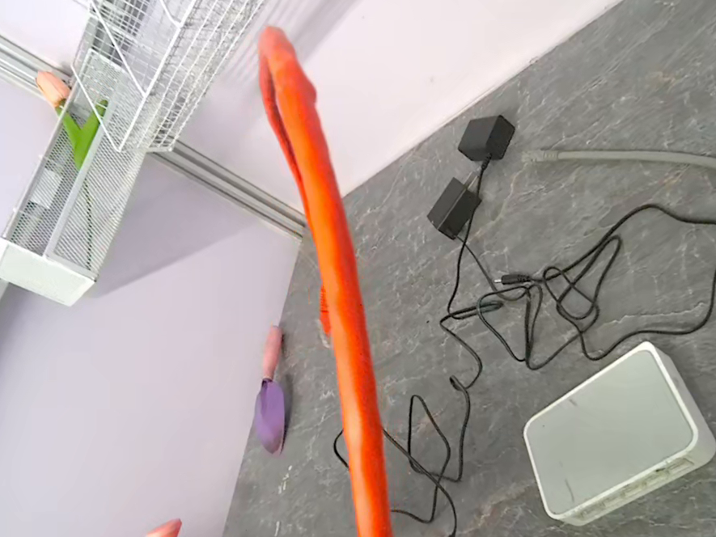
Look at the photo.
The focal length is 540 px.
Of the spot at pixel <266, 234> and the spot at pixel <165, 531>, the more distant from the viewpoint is the spot at pixel <266, 234>.
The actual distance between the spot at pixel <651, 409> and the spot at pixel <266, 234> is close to 0.77 m.
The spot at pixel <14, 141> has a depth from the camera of 0.80 m.
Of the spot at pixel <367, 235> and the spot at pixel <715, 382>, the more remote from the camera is the spot at pixel <367, 235>.
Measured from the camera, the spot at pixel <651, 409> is 0.30 m away.
